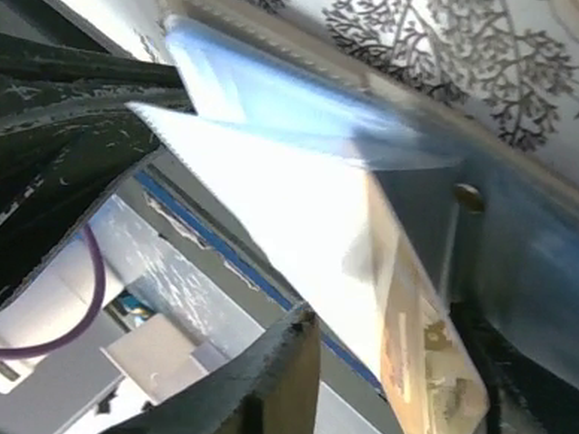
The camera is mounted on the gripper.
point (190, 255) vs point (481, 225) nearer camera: point (481, 225)
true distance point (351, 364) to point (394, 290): 14 centimetres
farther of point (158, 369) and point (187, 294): point (158, 369)
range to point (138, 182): 31 centimetres
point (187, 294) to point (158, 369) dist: 19 centimetres
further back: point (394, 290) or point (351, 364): point (351, 364)
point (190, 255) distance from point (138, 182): 5 centimetres
